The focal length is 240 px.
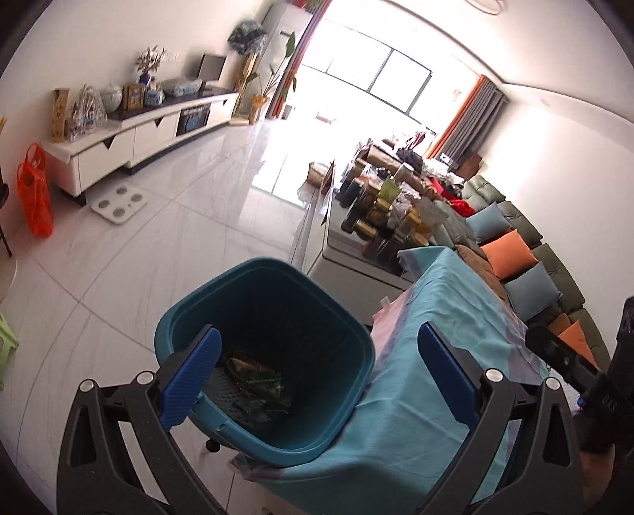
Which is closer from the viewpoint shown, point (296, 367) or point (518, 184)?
point (296, 367)

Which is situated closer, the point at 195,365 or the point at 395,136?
the point at 195,365

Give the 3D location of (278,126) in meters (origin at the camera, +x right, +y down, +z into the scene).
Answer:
(-0.574, -1.827, 3.077)

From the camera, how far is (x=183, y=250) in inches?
41.00

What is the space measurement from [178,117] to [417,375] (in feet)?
6.658

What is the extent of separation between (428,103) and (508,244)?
3.896m

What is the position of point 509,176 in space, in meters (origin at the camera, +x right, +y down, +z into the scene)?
(2.410, -1.008, 2.262)

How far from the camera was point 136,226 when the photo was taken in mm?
980

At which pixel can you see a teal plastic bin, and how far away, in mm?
(277, 277), 300 mm

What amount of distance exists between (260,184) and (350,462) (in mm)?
1850

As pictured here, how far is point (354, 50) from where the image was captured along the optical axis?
3.478 metres

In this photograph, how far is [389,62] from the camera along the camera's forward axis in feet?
11.604

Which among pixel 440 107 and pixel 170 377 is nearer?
pixel 170 377

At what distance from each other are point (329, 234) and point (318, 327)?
0.616 metres

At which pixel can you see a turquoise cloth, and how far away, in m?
(447,317), 0.278 m

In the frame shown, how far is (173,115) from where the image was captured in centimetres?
131.8

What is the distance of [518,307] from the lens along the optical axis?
125.3cm

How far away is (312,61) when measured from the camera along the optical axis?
3.720 m

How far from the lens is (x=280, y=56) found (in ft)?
7.449
